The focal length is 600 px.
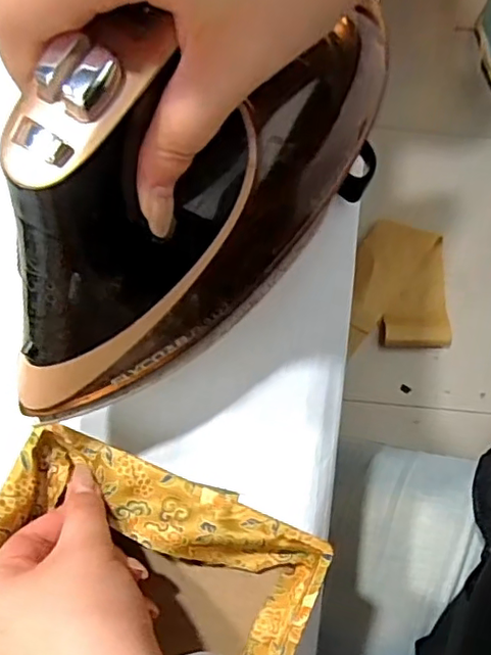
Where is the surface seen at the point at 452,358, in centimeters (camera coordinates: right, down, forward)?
(39.4, 7.2, 114.8)

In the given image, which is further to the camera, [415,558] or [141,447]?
[415,558]

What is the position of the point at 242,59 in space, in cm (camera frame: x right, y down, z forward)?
(-0.1, -7.9, 21.1)

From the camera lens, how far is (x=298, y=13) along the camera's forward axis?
0.205 metres

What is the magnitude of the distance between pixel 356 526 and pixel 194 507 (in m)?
0.206

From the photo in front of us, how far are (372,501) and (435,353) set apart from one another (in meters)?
0.734

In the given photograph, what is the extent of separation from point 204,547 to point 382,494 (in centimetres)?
21.8

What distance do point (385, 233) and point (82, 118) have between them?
3.555 ft

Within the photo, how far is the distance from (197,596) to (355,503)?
201 millimetres

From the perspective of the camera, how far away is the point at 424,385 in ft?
3.683

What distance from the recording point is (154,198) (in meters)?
0.240

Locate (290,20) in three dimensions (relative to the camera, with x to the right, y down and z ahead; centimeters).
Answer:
(1.4, -8.8, 20.6)

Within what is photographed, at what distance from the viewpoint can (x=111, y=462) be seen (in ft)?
1.009

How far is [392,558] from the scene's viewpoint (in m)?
0.438

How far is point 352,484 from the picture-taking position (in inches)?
18.54

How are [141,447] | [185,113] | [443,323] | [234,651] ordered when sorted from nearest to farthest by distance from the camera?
[185,113]
[234,651]
[141,447]
[443,323]

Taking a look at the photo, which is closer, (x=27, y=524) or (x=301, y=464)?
(x=27, y=524)

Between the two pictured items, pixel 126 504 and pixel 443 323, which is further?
pixel 443 323

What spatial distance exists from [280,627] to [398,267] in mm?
1011

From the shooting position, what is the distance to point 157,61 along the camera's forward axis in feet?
0.711

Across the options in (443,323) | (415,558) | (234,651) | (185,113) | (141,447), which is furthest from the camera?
(443,323)

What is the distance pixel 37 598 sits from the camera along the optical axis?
9.15 inches

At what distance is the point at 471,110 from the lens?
1.343m
